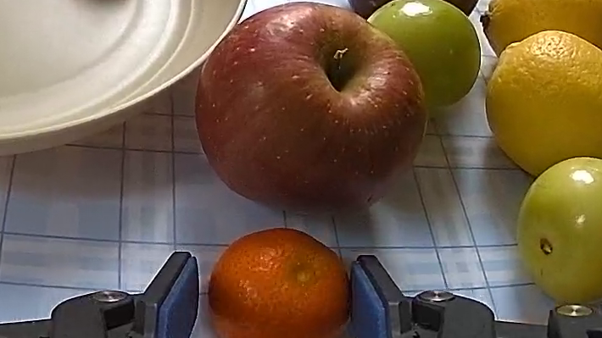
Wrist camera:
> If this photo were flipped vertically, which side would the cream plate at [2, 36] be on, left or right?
left
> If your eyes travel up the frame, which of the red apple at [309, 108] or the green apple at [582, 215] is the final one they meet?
the red apple
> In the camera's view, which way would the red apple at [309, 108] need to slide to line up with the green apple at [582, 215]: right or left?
right
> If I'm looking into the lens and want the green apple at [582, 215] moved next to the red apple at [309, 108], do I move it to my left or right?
right
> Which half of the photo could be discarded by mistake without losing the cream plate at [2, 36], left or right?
right
